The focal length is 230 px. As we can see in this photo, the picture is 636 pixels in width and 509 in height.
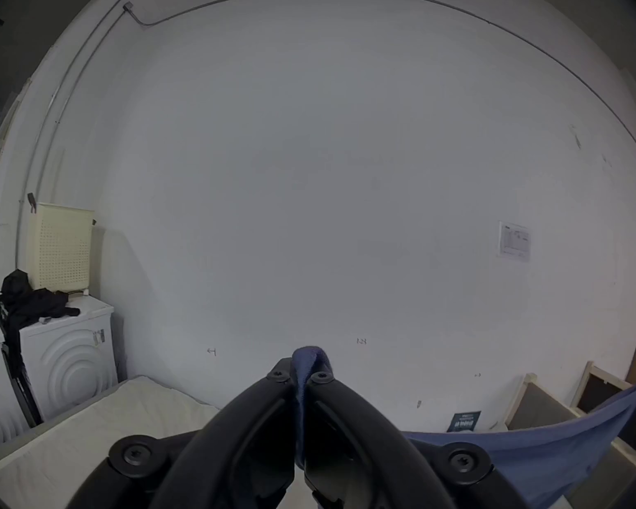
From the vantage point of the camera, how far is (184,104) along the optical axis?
951mm

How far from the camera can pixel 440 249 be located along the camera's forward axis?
85.7 centimetres

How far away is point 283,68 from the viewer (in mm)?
904

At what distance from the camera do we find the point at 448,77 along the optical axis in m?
0.839

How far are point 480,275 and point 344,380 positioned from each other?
2.367 feet

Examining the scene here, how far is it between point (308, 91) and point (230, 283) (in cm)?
91.8

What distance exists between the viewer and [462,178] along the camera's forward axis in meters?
0.846

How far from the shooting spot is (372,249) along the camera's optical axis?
0.880m

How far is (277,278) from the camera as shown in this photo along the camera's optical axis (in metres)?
0.910

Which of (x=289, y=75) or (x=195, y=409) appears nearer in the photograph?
(x=195, y=409)

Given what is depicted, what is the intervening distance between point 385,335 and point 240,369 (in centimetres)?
64.0

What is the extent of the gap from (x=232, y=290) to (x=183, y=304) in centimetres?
27.9

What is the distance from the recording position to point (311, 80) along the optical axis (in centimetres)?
89.4

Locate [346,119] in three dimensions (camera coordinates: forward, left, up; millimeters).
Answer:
(884, -125, 573)

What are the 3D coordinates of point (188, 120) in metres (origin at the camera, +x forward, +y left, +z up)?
(0.948, 0.653, 0.693)

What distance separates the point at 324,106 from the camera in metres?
0.891

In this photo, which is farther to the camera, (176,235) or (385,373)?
(176,235)

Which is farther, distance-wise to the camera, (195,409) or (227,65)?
(227,65)

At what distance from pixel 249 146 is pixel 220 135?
17.3 centimetres

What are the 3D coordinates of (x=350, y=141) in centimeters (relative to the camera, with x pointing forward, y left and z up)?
(88.3, -13.7, 46.3)

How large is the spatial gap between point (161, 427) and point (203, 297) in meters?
0.600
